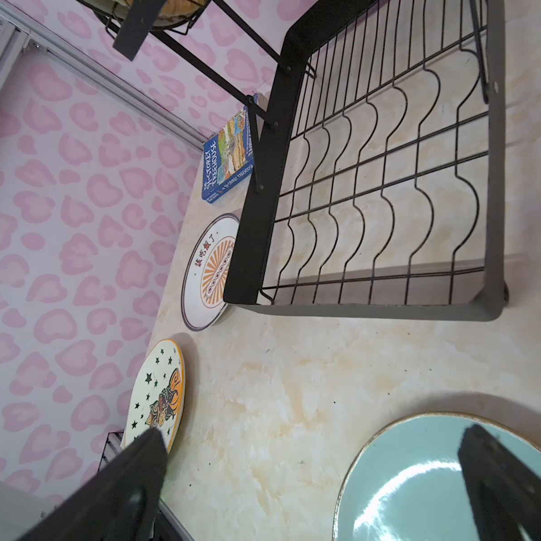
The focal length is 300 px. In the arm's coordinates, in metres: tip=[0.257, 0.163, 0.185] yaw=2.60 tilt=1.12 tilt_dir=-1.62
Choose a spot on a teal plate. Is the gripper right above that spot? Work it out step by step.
Teal plate: at (417, 488)
Where the gripper would land: (486, 434)
Offset right in the image ≈ -0.051 m
Offset up in the image ≈ -0.033 m
Image right, in the arm's axes = (cos(yaw), sin(yaw)) = (cos(2.60), sin(2.60)) = (-0.857, 0.516)
Image up, in the arm's axes = (-sin(yaw), cos(yaw)) = (-0.516, -0.857)
Move = offset right * image right + offset up * image up = -0.051 * (-0.857, 0.516) + (-0.033) * (-0.516, -0.857) = (0.061, 0.002) m
New position = tip + move = (0.257, 0.163) + (0.061, 0.002) = (0.318, 0.165) m
Distance to move = sqrt(0.061^2 + 0.002^2) = 0.061 m
Lined up (within 0.02 m)? 0.061 >= 0.02, so no
